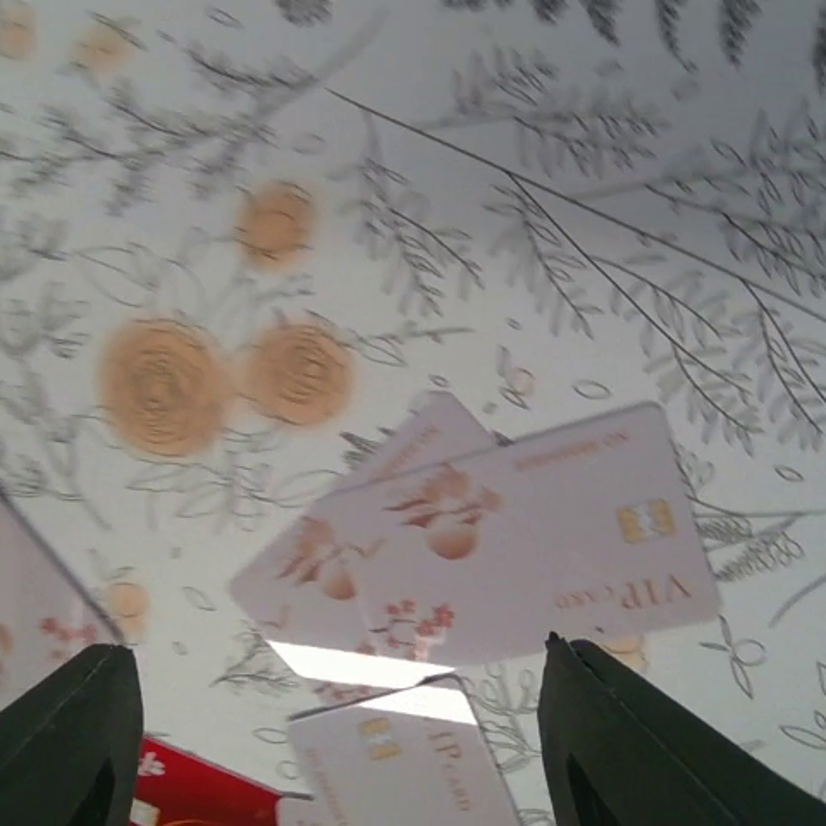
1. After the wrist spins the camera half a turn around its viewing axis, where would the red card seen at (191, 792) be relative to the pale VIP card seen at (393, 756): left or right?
right
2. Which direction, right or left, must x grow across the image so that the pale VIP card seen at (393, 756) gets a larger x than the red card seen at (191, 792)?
right
